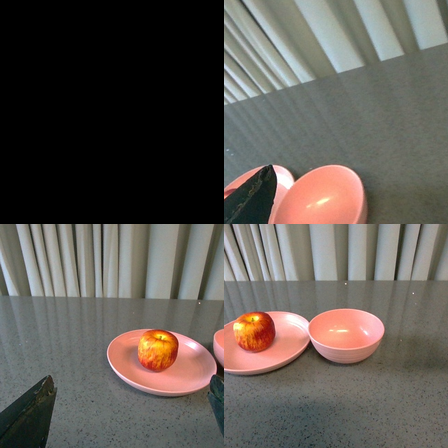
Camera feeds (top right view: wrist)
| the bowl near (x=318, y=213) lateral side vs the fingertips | left |
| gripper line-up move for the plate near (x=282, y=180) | 143 millimetres to the left and 286 millimetres down |
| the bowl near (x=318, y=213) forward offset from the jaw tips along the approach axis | 198 millimetres |
